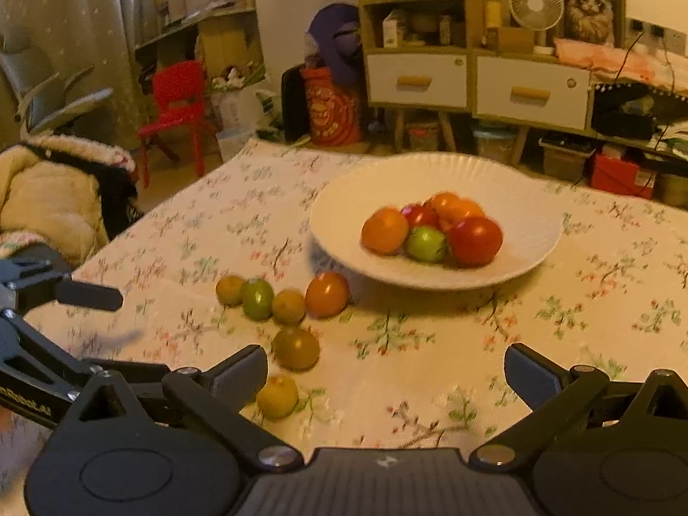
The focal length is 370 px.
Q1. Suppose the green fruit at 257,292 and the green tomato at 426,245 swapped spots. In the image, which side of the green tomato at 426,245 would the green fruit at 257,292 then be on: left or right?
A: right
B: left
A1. A

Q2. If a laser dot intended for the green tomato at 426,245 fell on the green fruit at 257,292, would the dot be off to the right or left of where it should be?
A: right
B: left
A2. B

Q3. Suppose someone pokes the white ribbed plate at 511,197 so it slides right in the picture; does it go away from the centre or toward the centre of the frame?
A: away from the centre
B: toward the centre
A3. A

